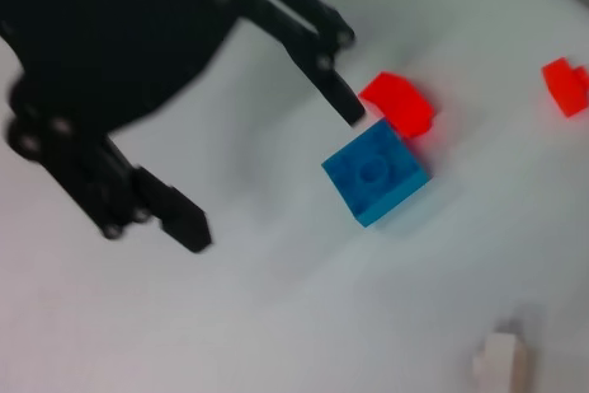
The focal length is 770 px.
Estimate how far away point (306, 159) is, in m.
0.329
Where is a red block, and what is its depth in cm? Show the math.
Position in the image: (400, 102)
Edges: (387, 119), (416, 88)
Size in the image = √((416 - 387)² + (119 - 88)²) = 42 px
Actual size ≈ 1.7 cm
Distance = focal length · actual size / size in the image = 770 · 1.7 / 42 = 31.2 cm
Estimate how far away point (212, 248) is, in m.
0.325
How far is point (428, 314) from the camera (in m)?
0.275
